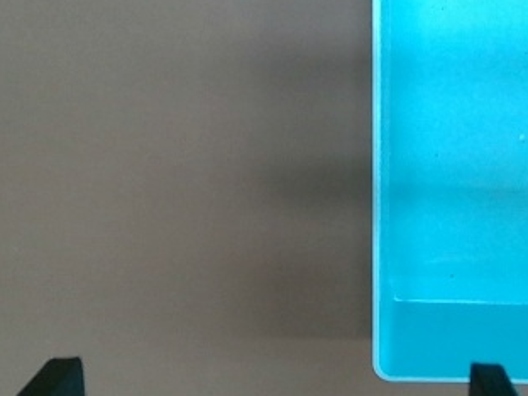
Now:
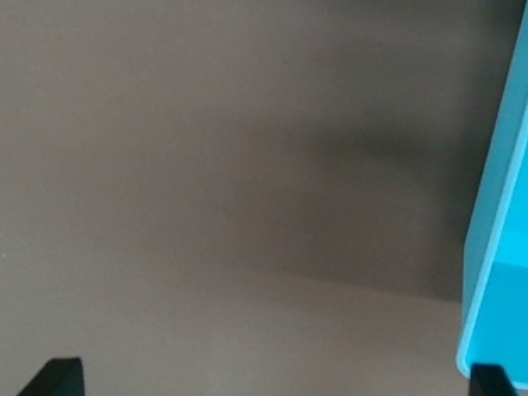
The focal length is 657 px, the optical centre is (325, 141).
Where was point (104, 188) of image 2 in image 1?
[121, 291]
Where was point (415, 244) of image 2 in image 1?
[349, 297]
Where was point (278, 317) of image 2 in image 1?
[261, 371]
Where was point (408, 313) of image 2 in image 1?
[356, 353]
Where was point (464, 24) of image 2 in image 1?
[349, 138]
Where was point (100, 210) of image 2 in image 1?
[120, 308]
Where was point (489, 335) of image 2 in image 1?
[398, 349]
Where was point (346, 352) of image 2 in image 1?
[317, 392]
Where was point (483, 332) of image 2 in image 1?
[394, 347]
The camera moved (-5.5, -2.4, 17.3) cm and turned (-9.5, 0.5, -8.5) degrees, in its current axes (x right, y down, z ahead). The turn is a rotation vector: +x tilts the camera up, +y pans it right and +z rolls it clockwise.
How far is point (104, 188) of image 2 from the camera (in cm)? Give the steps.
In image 1: (121, 291)
Lens distortion: small
Corrected for the turn = (121, 291) rotated by (9.5, -0.5, 8.5) degrees = (107, 149)
Parallax in y = 149 - 188 = -39 px
Pixels from centre = 149 - 141 = 8 px
Depth = (focal length * move down - pixels from centre * move ahead) / parallax = (657 * (-2.4) - 8 * 17.3) / (-39) = (-1576.8 - 138.4) / (-39) = -1715.2 / (-39) = 44.0 cm
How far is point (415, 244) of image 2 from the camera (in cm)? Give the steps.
In image 1: (349, 297)
Lens distortion: small
Corrected for the turn = (349, 297) rotated by (9.5, -0.5, 8.5) degrees = (328, 187)
Parallax in x = 328 - 415 = -87 px
Pixels from centre = 328 - 325 = 3 px
Depth = (focal length * move right - pixels from centre * move ahead) / parallax = (657 * (-5.5) - 3 * 17.3) / (-87) = (-3613.5 - 51.9) / (-87) = -3665.4 / (-87) = 42.1 cm
